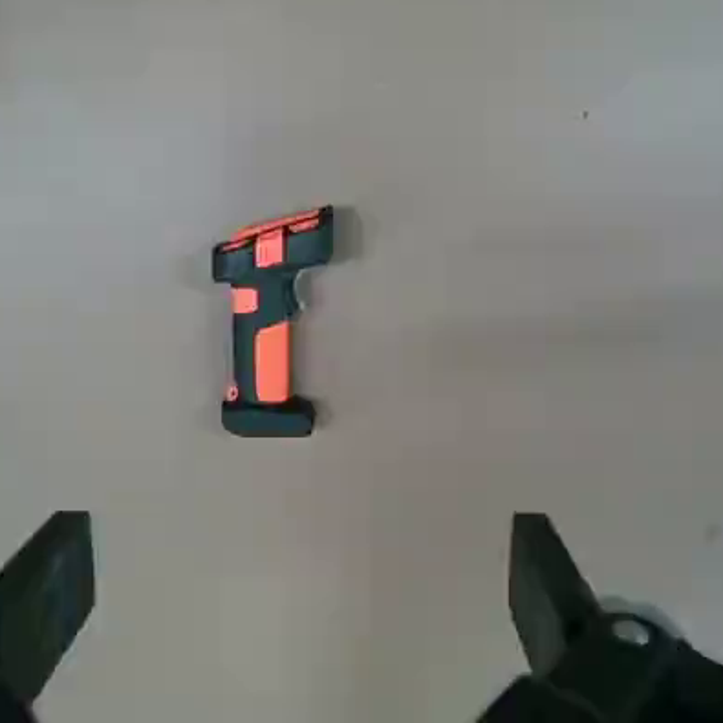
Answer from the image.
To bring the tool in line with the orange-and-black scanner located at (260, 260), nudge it left.
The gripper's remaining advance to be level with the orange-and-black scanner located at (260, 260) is 40.6 centimetres.
